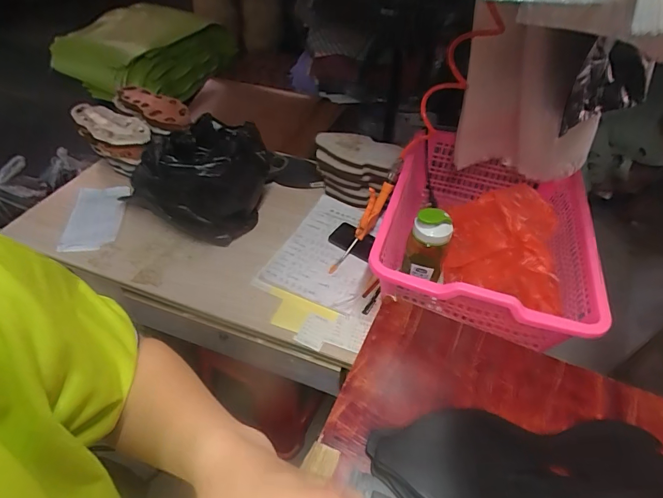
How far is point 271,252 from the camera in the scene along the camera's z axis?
0.885 meters

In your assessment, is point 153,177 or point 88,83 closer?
point 153,177

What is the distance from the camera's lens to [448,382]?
0.470 m

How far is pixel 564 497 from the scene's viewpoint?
379 mm

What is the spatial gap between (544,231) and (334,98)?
1.530 metres

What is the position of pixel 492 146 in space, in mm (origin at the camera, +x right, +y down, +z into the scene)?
(319, -203, 768)

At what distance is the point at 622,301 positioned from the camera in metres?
1.820

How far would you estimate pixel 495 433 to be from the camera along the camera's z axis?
1.383 ft

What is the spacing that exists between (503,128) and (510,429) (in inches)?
21.15

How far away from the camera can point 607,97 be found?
0.671 metres

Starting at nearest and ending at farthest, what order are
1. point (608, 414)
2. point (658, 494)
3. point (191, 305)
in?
point (658, 494) → point (608, 414) → point (191, 305)

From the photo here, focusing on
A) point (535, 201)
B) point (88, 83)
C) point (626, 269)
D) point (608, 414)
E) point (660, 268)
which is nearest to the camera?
point (608, 414)

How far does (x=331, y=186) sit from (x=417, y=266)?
404 mm

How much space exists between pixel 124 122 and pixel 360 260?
738 mm

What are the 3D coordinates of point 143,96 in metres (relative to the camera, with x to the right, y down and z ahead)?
(-0.549, -0.447, 1.134)

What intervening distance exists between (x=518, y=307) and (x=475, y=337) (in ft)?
0.368

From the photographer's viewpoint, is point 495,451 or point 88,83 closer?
point 495,451

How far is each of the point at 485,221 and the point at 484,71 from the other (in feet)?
0.835

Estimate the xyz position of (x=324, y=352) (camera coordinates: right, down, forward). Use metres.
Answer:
(-0.014, 0.190, 0.712)

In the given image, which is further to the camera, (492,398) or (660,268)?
(660,268)

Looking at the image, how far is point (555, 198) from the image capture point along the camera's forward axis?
33.11 inches

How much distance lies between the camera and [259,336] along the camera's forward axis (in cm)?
75.9

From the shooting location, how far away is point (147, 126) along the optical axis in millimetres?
1040
